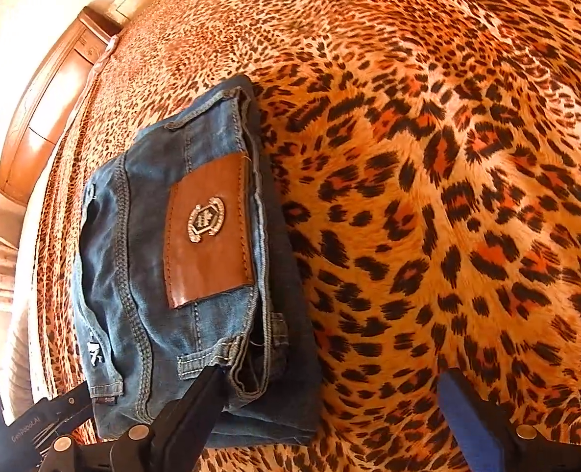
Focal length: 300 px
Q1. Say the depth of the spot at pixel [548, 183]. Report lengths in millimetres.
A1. 107 mm

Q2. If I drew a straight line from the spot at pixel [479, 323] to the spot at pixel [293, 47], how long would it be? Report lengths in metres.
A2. 0.27 m

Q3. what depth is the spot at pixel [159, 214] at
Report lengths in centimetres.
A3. 18 cm

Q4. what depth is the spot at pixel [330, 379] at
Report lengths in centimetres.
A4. 14 cm

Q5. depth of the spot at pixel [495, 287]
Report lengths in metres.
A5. 0.11 m

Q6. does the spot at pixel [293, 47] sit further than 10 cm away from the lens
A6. yes

